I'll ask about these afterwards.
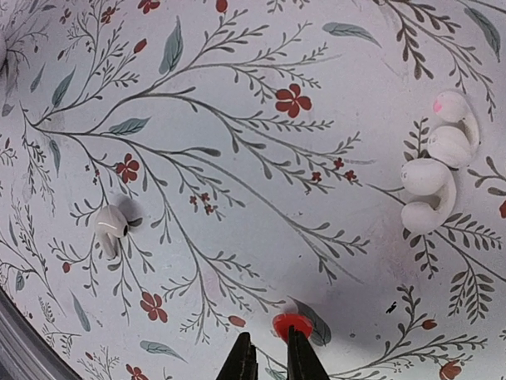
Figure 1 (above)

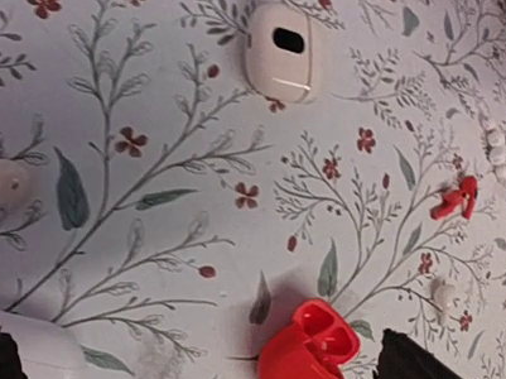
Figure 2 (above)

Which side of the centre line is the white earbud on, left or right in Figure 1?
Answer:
Left
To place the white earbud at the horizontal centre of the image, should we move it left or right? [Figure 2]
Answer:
Right
